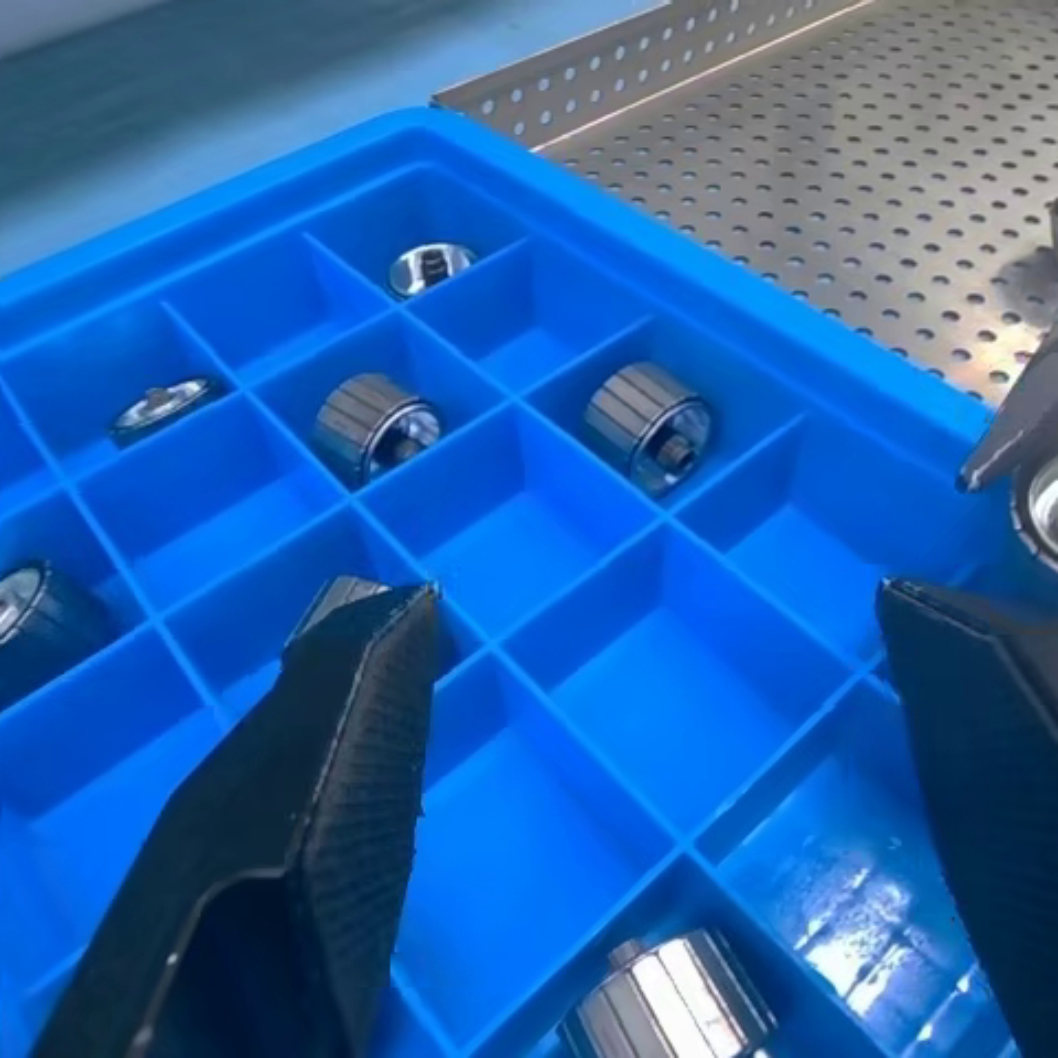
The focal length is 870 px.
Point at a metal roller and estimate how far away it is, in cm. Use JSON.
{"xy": [646, 424], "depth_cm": 22.7}
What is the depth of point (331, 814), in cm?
6.4
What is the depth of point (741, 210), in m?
0.370
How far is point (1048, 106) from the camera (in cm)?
41.0
